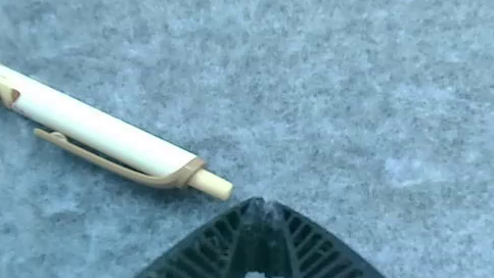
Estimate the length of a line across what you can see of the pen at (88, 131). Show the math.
Actual span ~ 1.4 cm
Edge pixels: (78, 155), (98, 110)
Span in the image = sqrt((98 - 78)**2 + (155 - 110)**2) = 49 px
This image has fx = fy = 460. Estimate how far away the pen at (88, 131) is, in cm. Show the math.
Distance from the camera = focal length * actual span / span in the image = 460 * 1.4 / 49 = 13.1 cm
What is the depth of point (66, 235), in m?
0.13
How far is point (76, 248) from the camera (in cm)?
13.3
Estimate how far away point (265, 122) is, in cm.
13.8
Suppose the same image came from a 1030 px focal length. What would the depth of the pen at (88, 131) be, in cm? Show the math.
Distance from the camera = focal length * actual span / span in the image = 1030 * 1.4 / 49 = 29.4 cm
